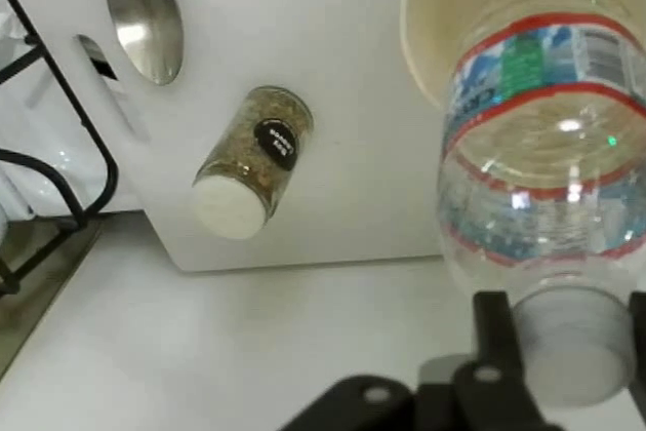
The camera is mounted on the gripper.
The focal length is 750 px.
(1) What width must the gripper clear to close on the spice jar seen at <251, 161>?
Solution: 4 centimeters.
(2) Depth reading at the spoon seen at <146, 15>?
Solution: 39 centimeters.
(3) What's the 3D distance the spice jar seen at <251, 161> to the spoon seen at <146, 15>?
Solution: 10 centimeters.
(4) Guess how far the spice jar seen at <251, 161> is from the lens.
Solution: 38 centimeters.
